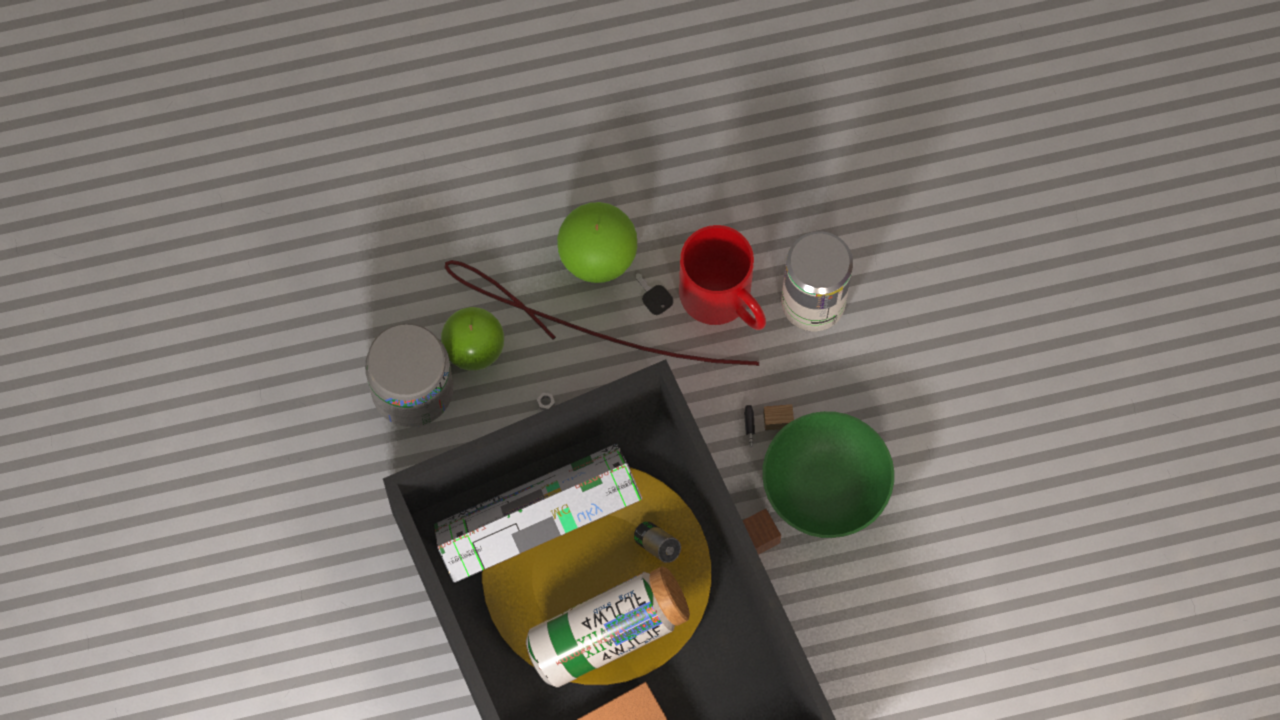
- How far is the jar @ (607, 626) from where the picture was taken in feet? Use a full sentence.
- The distance between the lens and the jar @ (607, 626) is 9.6 ft.
- Compute the depth of the block @ (777, 416) in camera coordinates. [feet] Use a full sentence.
- The block @ (777, 416) appears at a camera distance of 10.1 ft.
- Please report the distance between the lens and pixel (75, 594). [feet] Use a full sentence.
- The camera sees pixel (75, 594) at a depth of 10.0 ft.
- Along the viewing direction, how far away is the can @ (816, 281) in feet? Use a full sentence.
- The distance between the camera and the can @ (816, 281) comes out to 9.9 ft.
- Camera distance of pixel (648, 625) in feet? Use a full sentence.
- The photo places pixel (648, 625) at a depth of 9.6 ft.
- how far between the can @ (816, 281) and the jar @ (607, 626)
[feet] Use a full sentence.
- The estimated distance from the jar @ (607, 626) to the can @ (816, 281) is 1.3 ft.
- So how far away from us is pixel (1109, 361) in this picture in feet? Use a full sentence.
- The distance between the lens and pixel (1109, 361) is 10.3 ft.
- For this image, determine the depth of pixel (502, 657). [feet] Use a full sentence.
- The distance from the camera to pixel (502, 657) is 9.9 ft.
